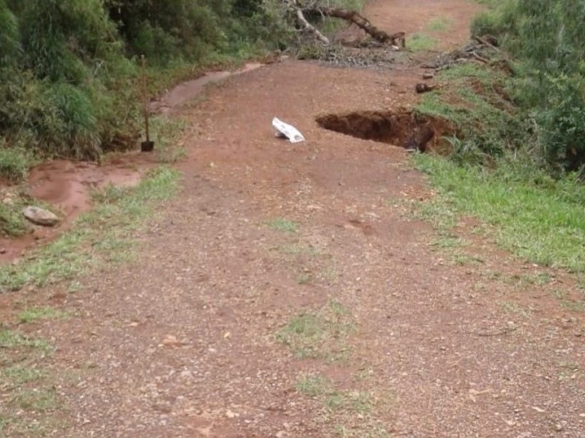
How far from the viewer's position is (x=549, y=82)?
11013 millimetres

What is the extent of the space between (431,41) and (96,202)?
16.9 m

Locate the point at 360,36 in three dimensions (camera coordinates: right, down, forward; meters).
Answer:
(1.99, -5.32, 20.93)

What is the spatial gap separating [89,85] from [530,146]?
258 inches

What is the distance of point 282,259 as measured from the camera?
6.07m

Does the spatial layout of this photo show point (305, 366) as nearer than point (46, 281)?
Yes

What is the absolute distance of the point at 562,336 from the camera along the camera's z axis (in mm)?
5025

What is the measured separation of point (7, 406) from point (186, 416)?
0.99m

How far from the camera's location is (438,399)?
418 centimetres

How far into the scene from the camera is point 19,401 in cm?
399

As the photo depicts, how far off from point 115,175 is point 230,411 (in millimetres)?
4812

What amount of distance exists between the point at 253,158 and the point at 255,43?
29.7ft

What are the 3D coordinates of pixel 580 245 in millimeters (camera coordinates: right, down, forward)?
(2776, 258, 6967)

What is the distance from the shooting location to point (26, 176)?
25.1 ft

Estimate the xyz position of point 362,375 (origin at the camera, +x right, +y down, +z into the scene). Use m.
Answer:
(0.43, 0.95, 4.39)

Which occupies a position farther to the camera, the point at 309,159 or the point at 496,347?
the point at 309,159

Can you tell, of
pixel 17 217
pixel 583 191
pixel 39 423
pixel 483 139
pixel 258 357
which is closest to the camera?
pixel 39 423

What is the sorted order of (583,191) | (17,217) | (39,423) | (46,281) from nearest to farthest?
(39,423)
(46,281)
(17,217)
(583,191)

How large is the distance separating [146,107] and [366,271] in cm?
446

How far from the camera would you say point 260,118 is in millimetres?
11144

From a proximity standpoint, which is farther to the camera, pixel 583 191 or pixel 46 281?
pixel 583 191

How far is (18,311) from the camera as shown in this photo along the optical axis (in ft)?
16.9

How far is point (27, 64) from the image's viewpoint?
358 inches
